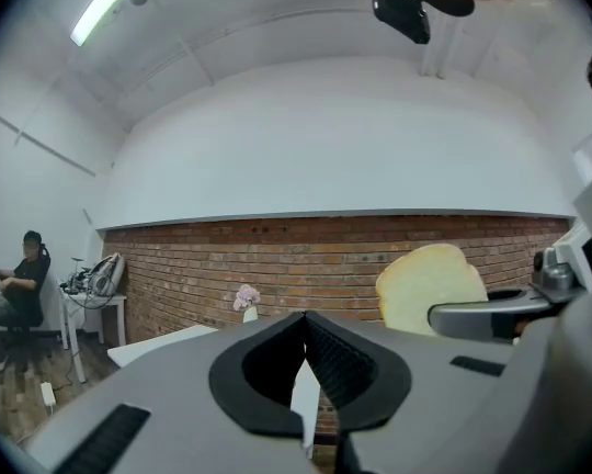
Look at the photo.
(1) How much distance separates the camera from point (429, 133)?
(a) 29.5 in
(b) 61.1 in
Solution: (a) 29.5 in
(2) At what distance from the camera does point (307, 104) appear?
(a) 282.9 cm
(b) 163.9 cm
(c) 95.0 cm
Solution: (c) 95.0 cm
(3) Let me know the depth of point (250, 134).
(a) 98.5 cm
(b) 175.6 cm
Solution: (a) 98.5 cm
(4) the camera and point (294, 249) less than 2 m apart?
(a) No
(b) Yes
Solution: (b) Yes
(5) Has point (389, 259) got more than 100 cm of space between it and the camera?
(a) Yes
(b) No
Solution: (b) No
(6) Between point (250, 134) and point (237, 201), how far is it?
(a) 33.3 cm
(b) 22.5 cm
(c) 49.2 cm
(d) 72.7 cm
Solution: (c) 49.2 cm
